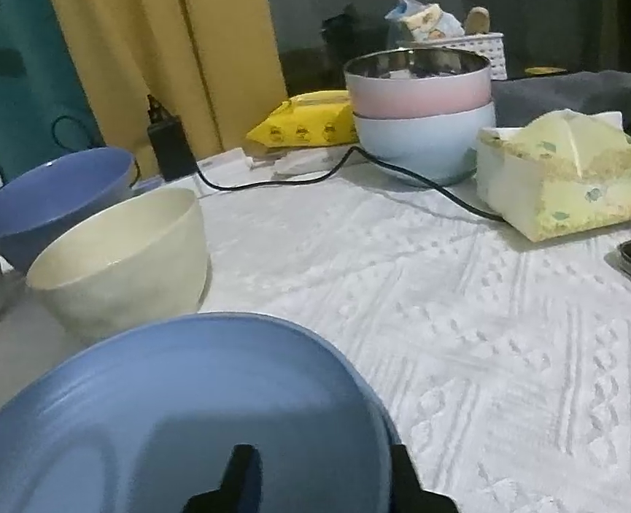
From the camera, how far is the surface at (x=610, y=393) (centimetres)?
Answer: roughly 14.9 cm
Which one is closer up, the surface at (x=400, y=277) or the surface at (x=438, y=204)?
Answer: the surface at (x=400, y=277)
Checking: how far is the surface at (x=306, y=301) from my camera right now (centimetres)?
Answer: roughly 25.8 cm
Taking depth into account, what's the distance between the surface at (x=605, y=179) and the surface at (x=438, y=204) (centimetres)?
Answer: roughly 12.8 cm
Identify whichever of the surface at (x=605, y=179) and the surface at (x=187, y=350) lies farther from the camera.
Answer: the surface at (x=605, y=179)
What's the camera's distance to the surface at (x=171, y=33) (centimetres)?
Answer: roughly 46.4 cm
